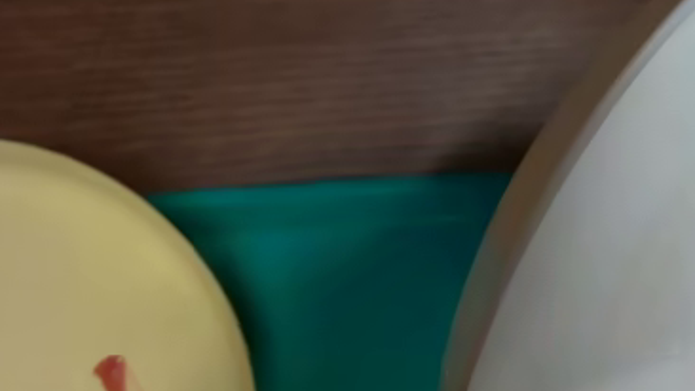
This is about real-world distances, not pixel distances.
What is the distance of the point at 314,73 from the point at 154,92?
0.201ft

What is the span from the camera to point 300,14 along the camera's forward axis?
24.5cm

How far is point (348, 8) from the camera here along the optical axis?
24.3 cm

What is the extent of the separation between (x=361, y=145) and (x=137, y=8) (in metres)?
0.101

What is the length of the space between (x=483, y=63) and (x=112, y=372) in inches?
7.10

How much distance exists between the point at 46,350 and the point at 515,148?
19.0 cm

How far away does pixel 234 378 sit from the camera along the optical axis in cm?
22.8

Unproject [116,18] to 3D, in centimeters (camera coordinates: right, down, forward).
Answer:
(-8.7, -6.8, 25.3)

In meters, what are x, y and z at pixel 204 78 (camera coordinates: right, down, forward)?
(-0.054, -0.045, 0.248)

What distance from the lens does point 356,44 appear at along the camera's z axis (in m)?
0.243

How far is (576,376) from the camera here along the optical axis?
9.5 centimetres

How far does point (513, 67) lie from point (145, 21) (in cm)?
14.3

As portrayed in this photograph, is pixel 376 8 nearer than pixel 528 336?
No

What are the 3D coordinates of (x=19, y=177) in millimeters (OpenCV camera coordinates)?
(-107, -6, 221)

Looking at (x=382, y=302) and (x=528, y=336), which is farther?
(x=382, y=302)

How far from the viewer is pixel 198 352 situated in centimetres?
23.1

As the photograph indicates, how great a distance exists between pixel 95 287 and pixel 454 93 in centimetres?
15.0

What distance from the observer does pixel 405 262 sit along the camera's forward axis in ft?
0.774

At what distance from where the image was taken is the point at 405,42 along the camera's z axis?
241 mm

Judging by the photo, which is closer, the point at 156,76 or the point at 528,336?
the point at 528,336

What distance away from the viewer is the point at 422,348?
235 mm
